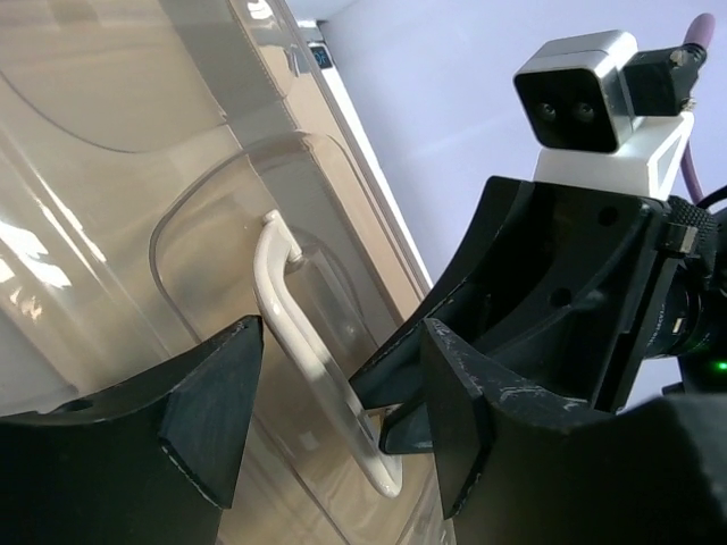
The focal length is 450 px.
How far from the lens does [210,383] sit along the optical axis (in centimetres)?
9.9

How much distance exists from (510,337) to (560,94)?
0.103 m

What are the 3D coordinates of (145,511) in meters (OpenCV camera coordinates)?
(-0.034, 0.038, 0.072)

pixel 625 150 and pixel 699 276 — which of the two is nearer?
pixel 625 150

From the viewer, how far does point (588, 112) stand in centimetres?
17.7

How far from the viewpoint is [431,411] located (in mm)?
126

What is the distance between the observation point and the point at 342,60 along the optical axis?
0.714 m

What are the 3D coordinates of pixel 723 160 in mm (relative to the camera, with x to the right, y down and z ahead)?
(469, -148, 562)

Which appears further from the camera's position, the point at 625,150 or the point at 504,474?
the point at 625,150

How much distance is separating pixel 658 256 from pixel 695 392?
0.424 feet

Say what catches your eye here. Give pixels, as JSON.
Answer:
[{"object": "lid", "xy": [102, 170]}]

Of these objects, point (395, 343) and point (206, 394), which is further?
point (395, 343)

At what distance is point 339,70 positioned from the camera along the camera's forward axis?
0.723m

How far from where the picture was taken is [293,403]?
246 millimetres

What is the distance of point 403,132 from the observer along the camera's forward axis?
28.53 inches

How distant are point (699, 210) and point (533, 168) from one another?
0.534m

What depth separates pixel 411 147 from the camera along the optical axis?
0.730 m

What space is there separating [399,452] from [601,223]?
110 mm
